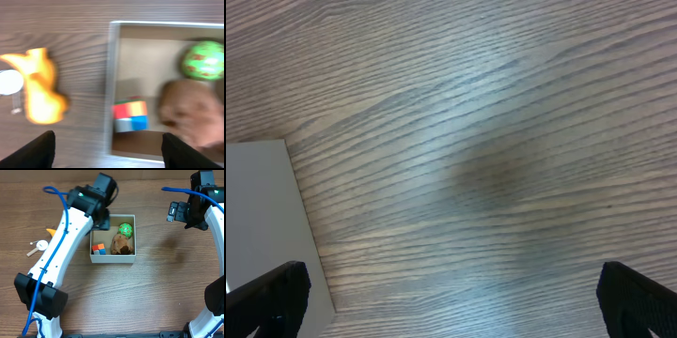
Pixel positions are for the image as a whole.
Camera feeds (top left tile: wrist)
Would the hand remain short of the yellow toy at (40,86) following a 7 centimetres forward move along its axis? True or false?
true
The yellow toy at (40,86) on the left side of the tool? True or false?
true
